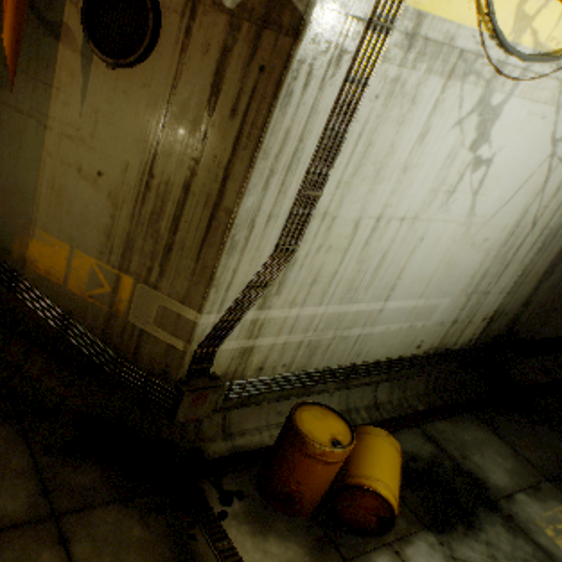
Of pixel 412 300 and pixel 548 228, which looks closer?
pixel 412 300

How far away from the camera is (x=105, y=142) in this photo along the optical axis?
19.0 feet

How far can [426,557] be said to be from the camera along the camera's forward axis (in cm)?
728

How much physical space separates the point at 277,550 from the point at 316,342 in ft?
8.67

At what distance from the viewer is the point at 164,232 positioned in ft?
19.5

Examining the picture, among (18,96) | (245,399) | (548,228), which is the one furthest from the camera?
(548,228)

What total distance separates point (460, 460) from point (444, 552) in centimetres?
202

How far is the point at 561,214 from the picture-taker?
9.55m

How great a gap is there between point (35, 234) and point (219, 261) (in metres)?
2.39

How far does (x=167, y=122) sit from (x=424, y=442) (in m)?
6.43

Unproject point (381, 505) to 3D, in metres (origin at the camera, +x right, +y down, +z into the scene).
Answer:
(1.12, 2.61, 6.86)

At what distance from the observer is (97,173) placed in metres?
5.94

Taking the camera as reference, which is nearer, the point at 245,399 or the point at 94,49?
the point at 94,49

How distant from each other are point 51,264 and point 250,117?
3.05 metres

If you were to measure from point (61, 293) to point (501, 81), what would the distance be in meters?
5.50

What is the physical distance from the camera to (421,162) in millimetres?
6852

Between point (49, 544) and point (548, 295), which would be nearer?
point (49, 544)

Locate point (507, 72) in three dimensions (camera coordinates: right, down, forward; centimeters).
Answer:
(236, -223, 681)

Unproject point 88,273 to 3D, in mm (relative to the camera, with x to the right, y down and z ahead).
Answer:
(-2255, -86, 6434)

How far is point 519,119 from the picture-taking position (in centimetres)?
746

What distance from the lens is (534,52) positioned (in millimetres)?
6886

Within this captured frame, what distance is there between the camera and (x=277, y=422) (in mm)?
8163

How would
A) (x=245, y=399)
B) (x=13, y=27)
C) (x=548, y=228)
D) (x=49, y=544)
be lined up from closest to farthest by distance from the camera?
1. (x=13, y=27)
2. (x=49, y=544)
3. (x=245, y=399)
4. (x=548, y=228)
